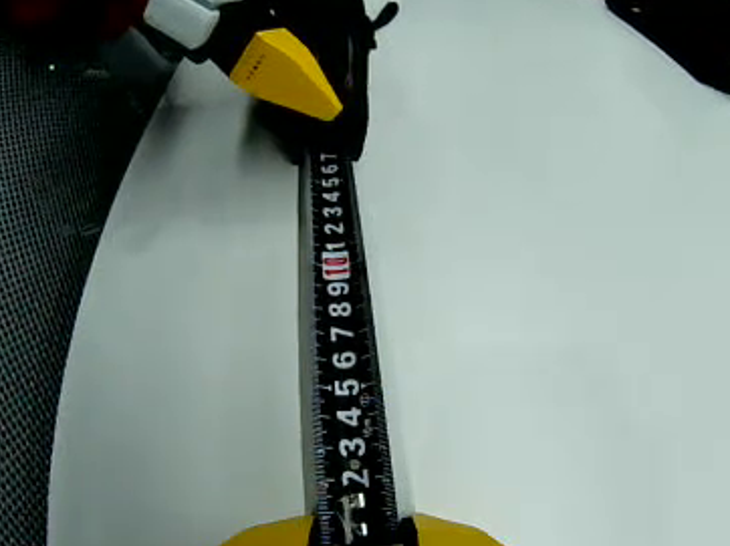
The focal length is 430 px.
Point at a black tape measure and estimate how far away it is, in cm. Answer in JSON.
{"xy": [355, 510], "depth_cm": 10.8}
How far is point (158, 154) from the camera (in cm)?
21.9
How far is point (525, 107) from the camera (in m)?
0.243
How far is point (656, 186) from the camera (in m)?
0.212
